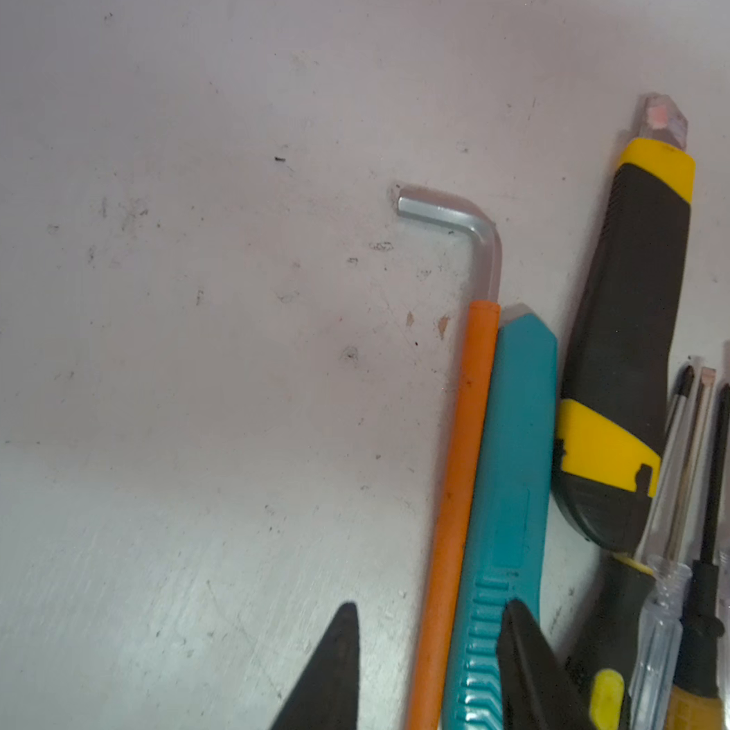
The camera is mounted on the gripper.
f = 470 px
Is the orange rod located at 450,465 left or right of the fingertips from this viewpoint?
A: left
B: right
-> B: right
Is the lateral offset of the teal knife located at 516,428 from the gripper's approach axis more than 0.6 in?
A: No
B: Yes
-> B: Yes
